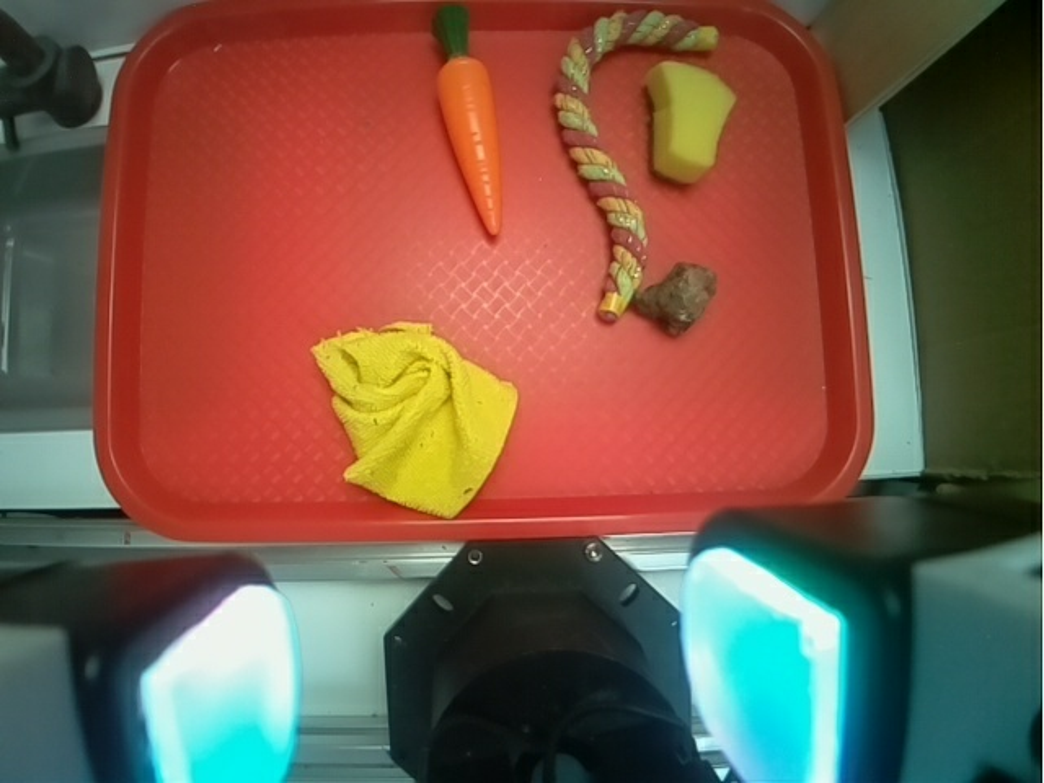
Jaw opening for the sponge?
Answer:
Best guess: 0.039 m.
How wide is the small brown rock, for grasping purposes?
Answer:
0.027 m, roughly.
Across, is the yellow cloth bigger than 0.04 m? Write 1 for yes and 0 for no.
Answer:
1
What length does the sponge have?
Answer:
Roughly 0.059 m.
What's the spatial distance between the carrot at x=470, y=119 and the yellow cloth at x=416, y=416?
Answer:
I get 0.158 m.
